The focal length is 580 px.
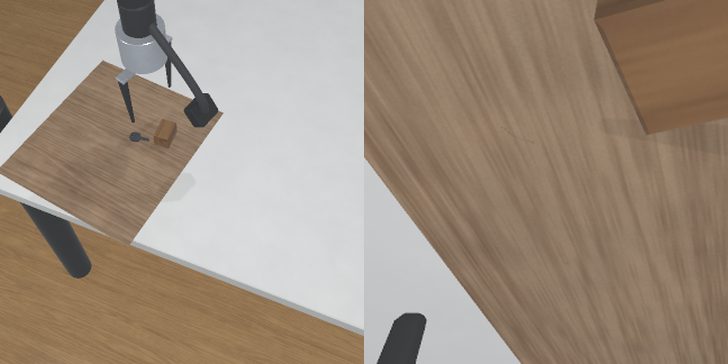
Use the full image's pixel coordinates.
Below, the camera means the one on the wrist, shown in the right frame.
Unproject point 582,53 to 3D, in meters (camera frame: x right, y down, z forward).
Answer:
(0.009, -0.033, 0.151)

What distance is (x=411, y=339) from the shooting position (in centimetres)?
12.2

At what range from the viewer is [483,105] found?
6.71 inches

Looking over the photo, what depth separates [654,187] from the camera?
7.22 inches

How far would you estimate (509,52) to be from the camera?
155mm

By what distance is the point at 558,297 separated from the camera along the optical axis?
0.802 ft

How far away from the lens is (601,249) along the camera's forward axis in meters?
0.214

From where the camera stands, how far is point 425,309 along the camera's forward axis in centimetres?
26.9

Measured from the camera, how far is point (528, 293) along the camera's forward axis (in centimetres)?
24.6

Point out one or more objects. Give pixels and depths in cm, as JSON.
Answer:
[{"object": "block", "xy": [727, 13], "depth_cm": 10.1}]
